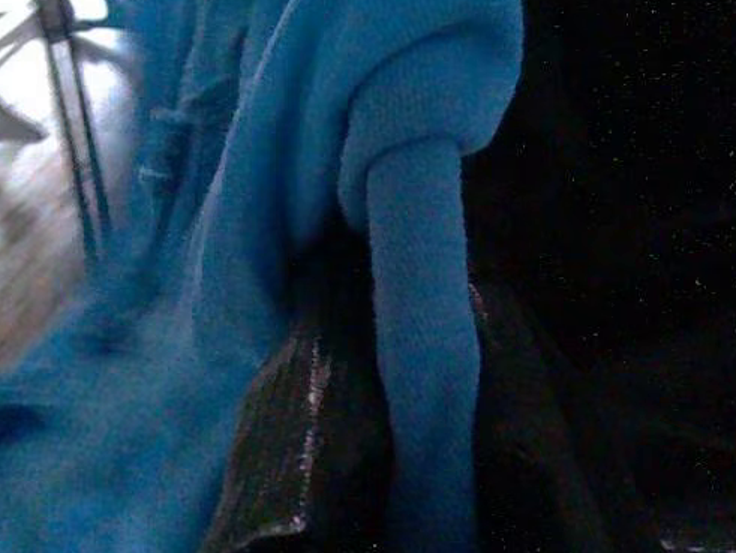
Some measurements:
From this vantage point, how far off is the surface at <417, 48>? 6.7 centimetres
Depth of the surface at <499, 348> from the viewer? 6.3 centimetres
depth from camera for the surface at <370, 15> 6.5 centimetres
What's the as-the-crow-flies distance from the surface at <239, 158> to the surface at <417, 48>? 2.7 centimetres
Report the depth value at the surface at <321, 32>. 6.9 centimetres
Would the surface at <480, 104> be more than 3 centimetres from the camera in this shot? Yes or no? yes
